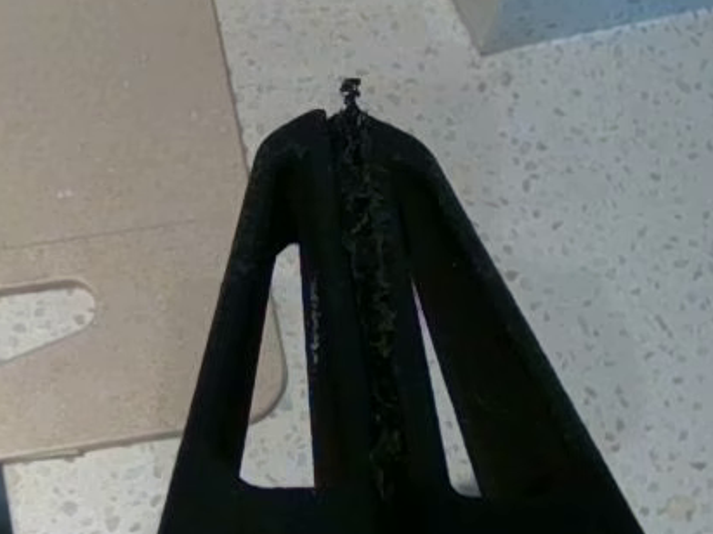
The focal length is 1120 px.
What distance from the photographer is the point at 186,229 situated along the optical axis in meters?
0.315

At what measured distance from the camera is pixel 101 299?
0.304 meters

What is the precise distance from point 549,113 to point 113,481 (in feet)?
0.553

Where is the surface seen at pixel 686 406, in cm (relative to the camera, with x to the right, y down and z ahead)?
(8.6, 3.7, 31.2)

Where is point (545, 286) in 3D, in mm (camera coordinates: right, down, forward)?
(51, 5, 321)

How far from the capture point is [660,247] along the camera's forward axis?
0.331 meters

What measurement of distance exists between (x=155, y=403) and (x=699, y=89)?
194mm

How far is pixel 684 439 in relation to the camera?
0.308m

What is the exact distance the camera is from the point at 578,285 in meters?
0.322

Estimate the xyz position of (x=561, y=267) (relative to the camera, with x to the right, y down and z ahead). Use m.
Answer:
(0.056, 0.000, 0.324)

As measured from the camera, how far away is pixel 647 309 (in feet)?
1.057

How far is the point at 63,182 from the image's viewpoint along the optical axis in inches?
12.50

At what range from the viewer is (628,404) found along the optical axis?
12.20 inches

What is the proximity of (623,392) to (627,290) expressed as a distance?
30mm

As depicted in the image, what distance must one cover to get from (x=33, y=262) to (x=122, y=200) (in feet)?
0.102

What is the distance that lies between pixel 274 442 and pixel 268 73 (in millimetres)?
118

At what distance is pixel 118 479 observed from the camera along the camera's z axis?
289 millimetres
